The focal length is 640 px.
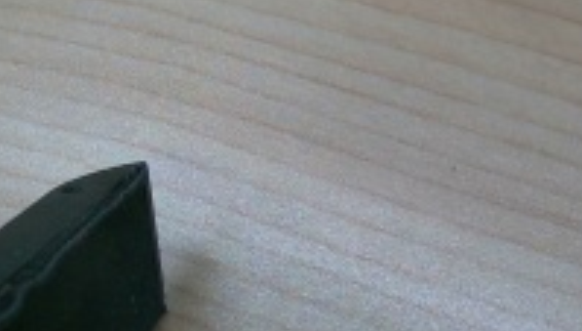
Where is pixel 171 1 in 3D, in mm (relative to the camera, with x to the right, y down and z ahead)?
(-23, -32, 128)

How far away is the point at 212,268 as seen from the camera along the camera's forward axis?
0.344 ft

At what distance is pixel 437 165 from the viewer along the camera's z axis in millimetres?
105

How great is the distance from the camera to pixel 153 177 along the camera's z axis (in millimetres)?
113

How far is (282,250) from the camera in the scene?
4.09 inches

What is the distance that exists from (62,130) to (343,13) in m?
0.05

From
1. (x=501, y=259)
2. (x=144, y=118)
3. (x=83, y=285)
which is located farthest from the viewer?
(x=144, y=118)

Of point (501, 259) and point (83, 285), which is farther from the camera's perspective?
point (501, 259)

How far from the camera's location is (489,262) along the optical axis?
97 mm

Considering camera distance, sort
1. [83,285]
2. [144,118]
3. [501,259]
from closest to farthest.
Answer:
[83,285] → [501,259] → [144,118]

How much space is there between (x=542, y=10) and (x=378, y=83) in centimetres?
3.5

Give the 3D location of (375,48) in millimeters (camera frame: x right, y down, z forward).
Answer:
(16, -22, 116)

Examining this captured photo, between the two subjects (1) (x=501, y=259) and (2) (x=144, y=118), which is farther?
(2) (x=144, y=118)

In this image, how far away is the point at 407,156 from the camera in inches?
4.20

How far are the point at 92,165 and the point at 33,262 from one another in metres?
0.05

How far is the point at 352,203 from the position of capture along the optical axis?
0.10m

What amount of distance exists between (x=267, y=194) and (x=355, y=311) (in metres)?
0.02

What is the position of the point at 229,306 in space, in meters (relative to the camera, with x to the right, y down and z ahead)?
(-0.009, 0.022, 0.102)

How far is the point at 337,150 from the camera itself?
4.30 inches

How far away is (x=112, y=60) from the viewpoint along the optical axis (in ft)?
0.41

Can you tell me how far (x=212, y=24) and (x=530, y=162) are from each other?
6.5 cm
